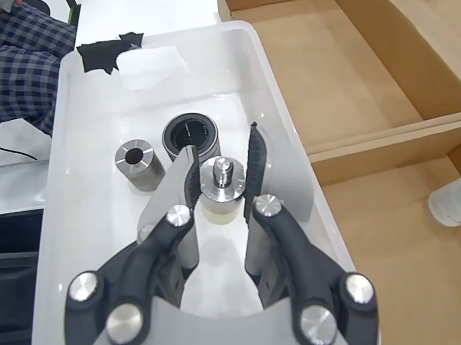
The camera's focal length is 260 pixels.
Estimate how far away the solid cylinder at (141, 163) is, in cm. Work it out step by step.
Physical size ≈ 3.4 cm
Opposite edges: (127, 177), (154, 152)
Size in pixels = √((154 − 127)² + (177 − 152)²) = 37 px
Depth = focal length × physical size / size in pixels = 260 × 3.4 / 37 = 23.9 cm
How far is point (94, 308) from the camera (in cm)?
6.6
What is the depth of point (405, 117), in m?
0.314
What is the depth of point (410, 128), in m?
0.232
